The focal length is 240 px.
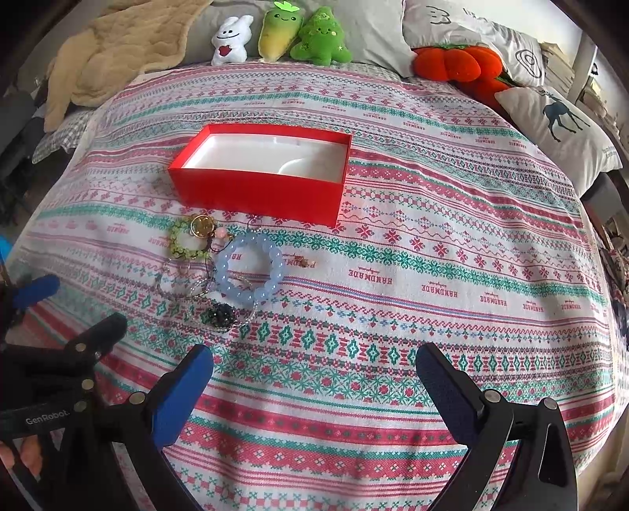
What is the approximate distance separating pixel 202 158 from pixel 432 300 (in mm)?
285

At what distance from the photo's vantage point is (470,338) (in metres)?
0.192

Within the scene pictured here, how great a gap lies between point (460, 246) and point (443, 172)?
0.131m

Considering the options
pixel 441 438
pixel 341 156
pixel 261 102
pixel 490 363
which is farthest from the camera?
pixel 261 102

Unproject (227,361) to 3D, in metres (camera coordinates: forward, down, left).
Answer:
(0.176, 0.067, 0.070)

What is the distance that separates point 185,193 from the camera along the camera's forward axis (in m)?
0.226

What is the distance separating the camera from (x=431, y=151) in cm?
32.3

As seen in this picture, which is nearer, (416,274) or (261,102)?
(416,274)

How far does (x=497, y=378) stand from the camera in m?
0.168

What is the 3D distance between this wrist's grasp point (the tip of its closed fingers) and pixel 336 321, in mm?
68

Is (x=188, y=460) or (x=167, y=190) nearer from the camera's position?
(x=188, y=460)

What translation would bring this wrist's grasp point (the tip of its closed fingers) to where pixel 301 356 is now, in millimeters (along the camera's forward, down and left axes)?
(46, 23, 11)

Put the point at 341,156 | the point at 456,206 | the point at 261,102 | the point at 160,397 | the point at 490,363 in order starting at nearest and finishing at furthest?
the point at 160,397 → the point at 490,363 → the point at 341,156 → the point at 456,206 → the point at 261,102

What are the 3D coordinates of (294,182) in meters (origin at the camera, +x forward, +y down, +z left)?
(0.198, -0.081, 0.018)

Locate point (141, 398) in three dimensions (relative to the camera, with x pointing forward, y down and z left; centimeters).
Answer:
(6.0, 4.2, 6.1)

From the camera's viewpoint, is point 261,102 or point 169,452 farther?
point 261,102

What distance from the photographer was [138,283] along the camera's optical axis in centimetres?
19.5

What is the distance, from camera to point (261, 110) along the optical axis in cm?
32.8

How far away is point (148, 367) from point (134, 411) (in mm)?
131

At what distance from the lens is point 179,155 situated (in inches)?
8.13

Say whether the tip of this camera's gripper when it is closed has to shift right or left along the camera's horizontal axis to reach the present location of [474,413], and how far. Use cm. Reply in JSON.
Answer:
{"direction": "right", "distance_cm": 5.0}

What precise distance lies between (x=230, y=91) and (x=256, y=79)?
60 millimetres

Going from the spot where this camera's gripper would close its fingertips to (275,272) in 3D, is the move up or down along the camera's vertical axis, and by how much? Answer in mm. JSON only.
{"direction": "up", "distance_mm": 40}

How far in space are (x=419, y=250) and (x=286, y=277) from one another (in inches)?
5.39

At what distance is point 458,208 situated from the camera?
0.263 m

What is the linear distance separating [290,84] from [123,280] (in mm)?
430

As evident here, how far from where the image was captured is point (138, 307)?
18.2cm
